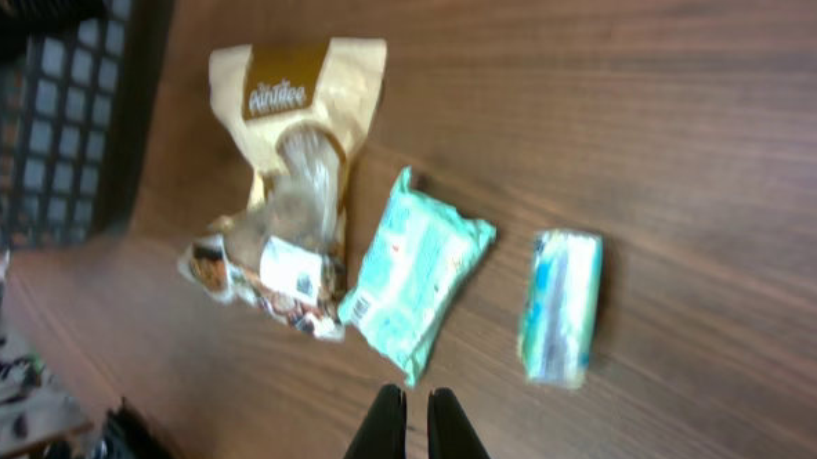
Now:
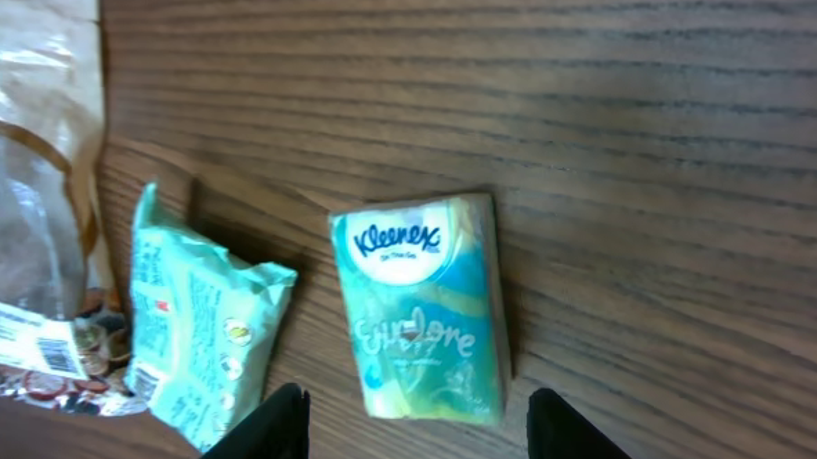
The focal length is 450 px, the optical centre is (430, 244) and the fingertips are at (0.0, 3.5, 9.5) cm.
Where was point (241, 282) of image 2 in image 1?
[462, 230]
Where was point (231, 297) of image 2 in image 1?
[455, 239]
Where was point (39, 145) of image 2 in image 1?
[335, 143]
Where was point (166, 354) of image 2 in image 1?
[385, 284]
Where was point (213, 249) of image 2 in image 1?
[448, 207]
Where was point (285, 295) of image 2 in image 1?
[487, 244]
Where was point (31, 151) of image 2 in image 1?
[330, 146]
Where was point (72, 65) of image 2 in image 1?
[362, 97]
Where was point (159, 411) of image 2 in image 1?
[365, 328]
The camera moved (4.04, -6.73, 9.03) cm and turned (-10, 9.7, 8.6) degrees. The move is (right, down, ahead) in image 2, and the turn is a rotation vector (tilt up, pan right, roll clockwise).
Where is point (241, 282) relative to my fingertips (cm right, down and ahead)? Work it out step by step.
Match in image 1: (462, 230)
Lens distortion: small
With the camera's turn undone = (462, 230) rotated by (10, -9.7, -8.6) degrees = (377, 151)
Parallax in x = 377 - 241 = 136 px
Pixels from centre = 377 - 430 = -53 px
Depth = (focal length × move right - pixels from centre × move ahead) / parallax = (450 × 4.04 - (-53) × 9.03) / 136 = (1818 - (-478.59)) / 136 = 2296.59 / 136 = 16.9 cm
Right of the camera = (x - centre x) × depth / focal length = (241 - 430) × 16.9 / 450 = -7.1 cm
Down from the camera = (y - centre y) × depth / focal length = (282 - 244) × 16.9 / 450 = 1.4 cm
From the fingertips = (right, down, depth) - fingertips = (-7.1, 1.4, 16.9) - (0.0, 3.5, 9.5) = (-7.1, -2.1, 7.4) cm
Between the fingers? no
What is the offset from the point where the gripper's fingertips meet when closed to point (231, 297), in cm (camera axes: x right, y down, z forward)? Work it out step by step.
Match in image 1: (455, 239)
Lens distortion: small
With the camera's turn undone = (455, 239) rotated by (10, -9.7, -8.6) degrees = (371, 161)
Parallax in x = 371 - 231 = 140 px
Pixels from centre = 371 - 430 = -59 px
Depth = (focal length × move right - pixels from centre × move ahead) / parallax = (450 × 4.04 - (-59) × 9.03) / 140 = (1818 - (-532.77)) / 140 = 2350.77 / 140 = 16.8 cm
Right of the camera = (x - centre x) × depth / focal length = (231 - 430) × 16.8 / 450 = -7.4 cm
Down from the camera = (y - centre y) × depth / focal length = (297 - 244) × 16.8 / 450 = 2.0 cm
From the fingertips = (right, down, depth) - fingertips = (-7.4, 2.0, 16.8) - (0.0, 3.5, 9.5) = (-7.4, -1.5, 7.3) cm
Between the fingers? no
